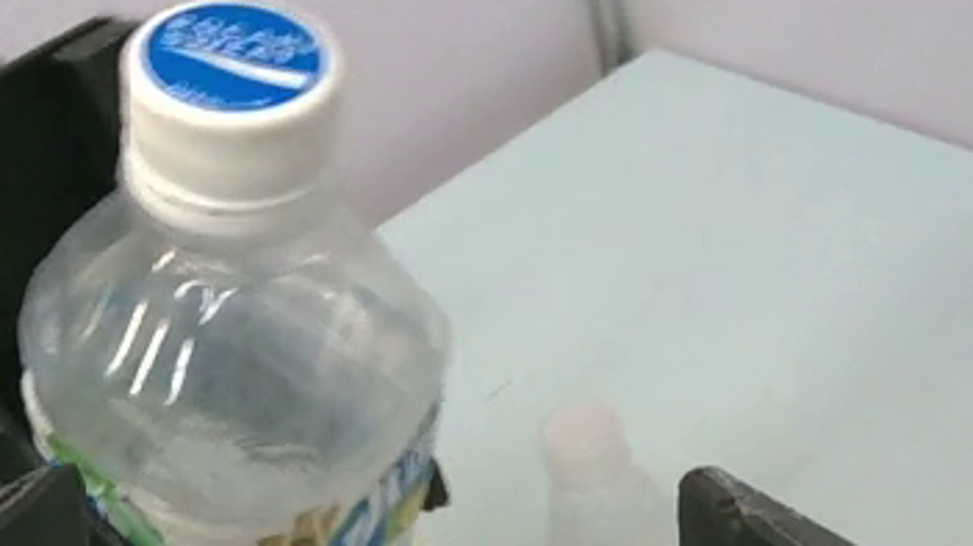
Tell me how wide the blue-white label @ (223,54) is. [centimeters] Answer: It's about 2.4 cm across.
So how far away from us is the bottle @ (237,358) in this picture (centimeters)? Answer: 16.8 cm from the camera.
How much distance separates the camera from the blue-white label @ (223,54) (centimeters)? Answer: Its depth is about 14.7 cm.
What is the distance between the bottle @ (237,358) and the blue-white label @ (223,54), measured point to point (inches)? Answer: That's roughly 1.8 in.
